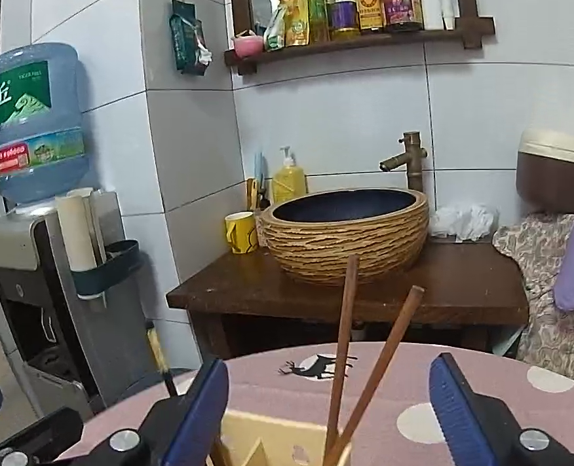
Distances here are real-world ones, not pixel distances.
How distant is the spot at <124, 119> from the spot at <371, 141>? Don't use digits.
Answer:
Sixty-seven centimetres
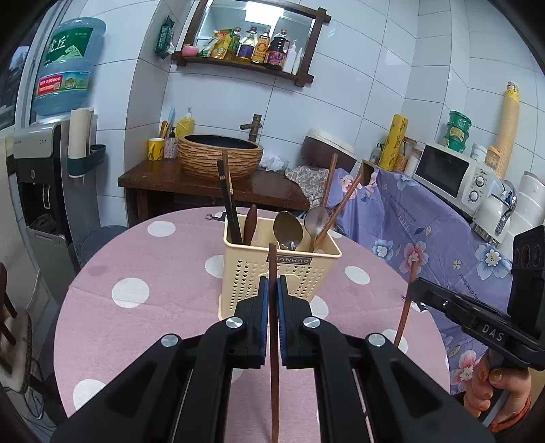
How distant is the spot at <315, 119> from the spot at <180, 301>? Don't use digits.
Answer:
One hundred sixteen centimetres
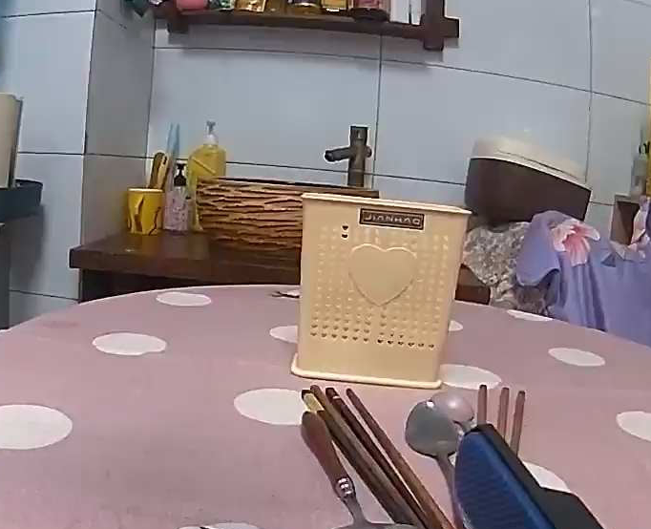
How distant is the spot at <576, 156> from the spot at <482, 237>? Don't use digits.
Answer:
Forty-three centimetres
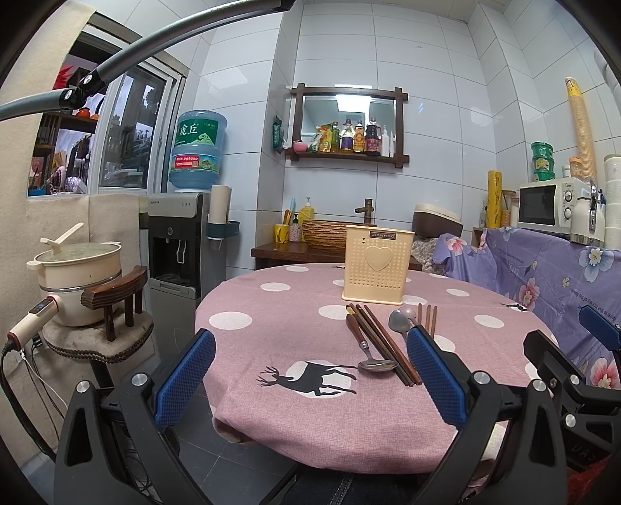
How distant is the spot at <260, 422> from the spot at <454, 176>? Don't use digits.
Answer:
One hundred sixty-three centimetres
